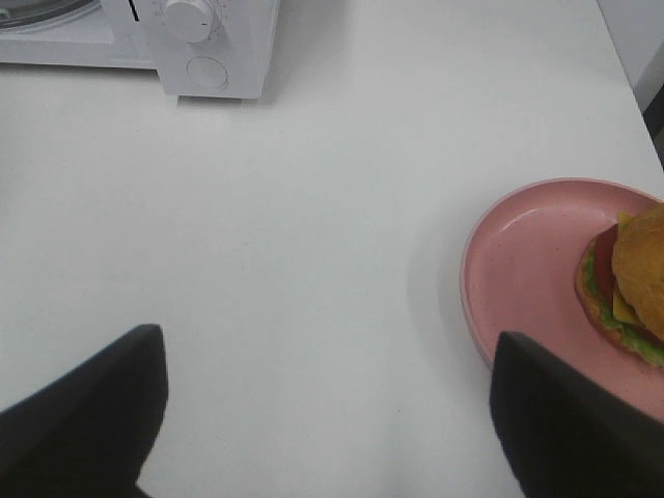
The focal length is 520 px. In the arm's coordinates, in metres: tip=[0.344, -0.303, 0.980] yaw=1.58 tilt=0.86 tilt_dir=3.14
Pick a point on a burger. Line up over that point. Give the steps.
Burger: pixel (620, 267)
Spot straight below the gripper: (316, 458)
Gap right in the picture ≈ 0.194 m
Gap up in the picture ≈ 0.108 m
Picture right, in the arm's axes = (cos(yaw), sin(yaw)) = (cos(1.58), sin(1.58)) = (-0.009, 1.000)
Picture up, in the arm's axes = (-sin(yaw), cos(yaw)) = (-1.000, -0.009)
Move = gap right × picture right + gap up × picture up = 0.194 × (-0.009, 1.000) + 0.108 × (-1.000, -0.009) = (-0.110, 0.193) m
New position = tip + move = (0.344, -0.303) + (-0.110, 0.193) = (0.234, -0.110) m
Length of the move = √((-0.110)² + 0.193²) = 0.222 m
Lined up before the move (within 0.02 m)? 0.222 ≥ 0.02, so no
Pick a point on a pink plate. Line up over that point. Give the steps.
Pink plate: pixel (524, 248)
Spot straight below the gripper: (316, 458)
Gap right in the picture ≈ 0.160 m
Gap up in the picture ≈ 0.149 m
Picture right, in the arm's axes = (cos(yaw), sin(yaw)) = (cos(1.58), sin(1.58)) = (-0.009, 1.000)
Picture up, in the arm's axes = (-sin(yaw), cos(yaw)) = (-1.000, -0.009)
Move = gap right × picture right + gap up × picture up = 0.160 × (-0.009, 1.000) + 0.149 × (-1.000, -0.009) = (-0.150, 0.159) m
New position = tip + move = (0.344, -0.303) + (-0.150, 0.159) = (0.194, -0.144) m
Length of the move = √((-0.150)² + 0.159²) = 0.219 m
Lined up before the move (within 0.02 m)? 0.219 ≥ 0.02, so no
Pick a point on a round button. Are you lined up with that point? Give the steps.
Round button: pixel (205, 72)
Spot straight below the gripper: (316, 458)
Gap right in the picture ≈ -0.102 m
Gap up in the picture ≈ 0.317 m
Picture right, in the arm's axes = (cos(yaw), sin(yaw)) = (cos(1.58), sin(1.58)) = (-0.009, 1.000)
Picture up, in the arm's axes = (-sin(yaw), cos(yaw)) = (-1.000, -0.009)
Move = gap right × picture right + gap up × picture up = -0.102 × (-0.009, 1.000) + 0.317 × (-1.000, -0.009) = (-0.316, -0.105) m
New position = tip + move = (0.344, -0.303) + (-0.316, -0.105) = (0.028, -0.408) m
Length of the move = √((-0.316)² + (-0.105)²) = 0.333 m
Lined up (within 0.02 m)? 0.333 ≥ 0.02, so no
